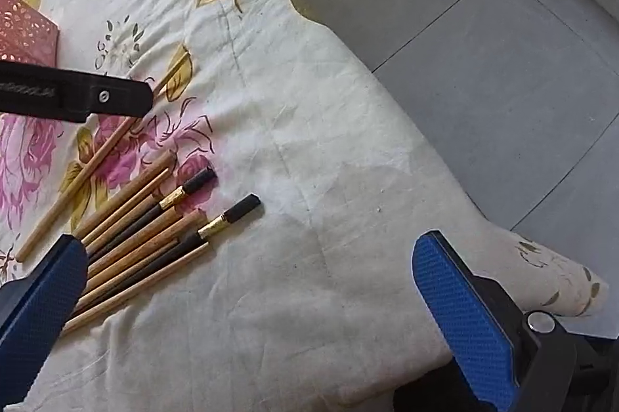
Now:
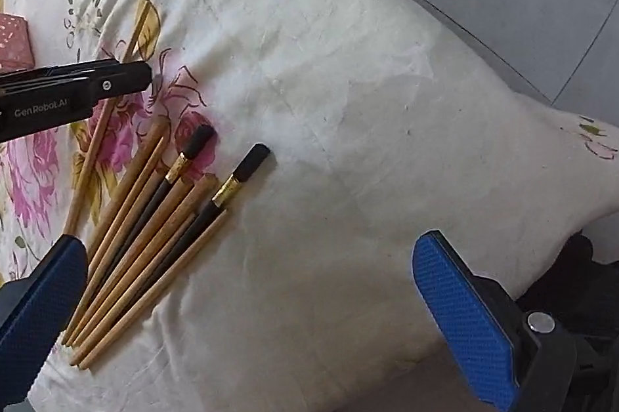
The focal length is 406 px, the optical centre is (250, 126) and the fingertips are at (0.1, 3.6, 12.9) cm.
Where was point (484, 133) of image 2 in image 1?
[438, 221]
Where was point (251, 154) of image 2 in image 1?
[244, 201]
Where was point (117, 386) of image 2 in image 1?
[40, 384]
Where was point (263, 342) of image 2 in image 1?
[210, 366]
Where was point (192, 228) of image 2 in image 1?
[170, 252]
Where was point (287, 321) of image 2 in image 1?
[239, 350]
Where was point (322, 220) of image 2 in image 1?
[292, 267]
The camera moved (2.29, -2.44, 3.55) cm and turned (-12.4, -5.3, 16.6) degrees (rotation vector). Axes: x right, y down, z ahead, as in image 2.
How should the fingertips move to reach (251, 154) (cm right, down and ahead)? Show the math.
Same point in image 1: (244, 201)
Lens distortion: small
Corrected for the turn = (244, 201) rotated by (12.4, 5.3, -16.6) degrees = (290, 107)
Disparity in y = 107 − 154 = -47 px
Pixels from centre = 107 − 126 = -19 px
Depth = (focal length × move down − pixels from centre × move ahead) / disparity = (406 × (-2.44) − (-19) × 3.55) / (-47) = (-990.64 − (-67.45)) / (-47) = -923.19 / (-47) = 19.6 cm
Right of the camera = (x − centre x) × depth / focal length = (251 − 250) × 19.6 / 406 = 0.0 cm
Down from the camera = (y − centre y) × depth / focal length = (154 − 126) × 19.6 / 406 = 1.4 cm
Offset = (right, down, depth) − fingertips = (0.0, 1.4, 19.6) − (0.1, 3.6, 12.9) = (-0.1, -2.2, 6.7) cm
Would the fingertips close on that exact spot? no
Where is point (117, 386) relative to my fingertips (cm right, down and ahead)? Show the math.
Same point in image 1: (40, 384)
Lens distortion: too large to triangulate
Estimated depth ≈ 27.3 cm
Right of the camera ≈ -11.1 cm
Down from the camera ≈ 21.5 cm
Offset = (right, down, depth) − fingertips = (-11.1, 21.5, 27.3) − (0.1, 3.6, 12.9) = (-11.2, 17.9, 14.4) cm
Would the fingertips close on that exact spot? no
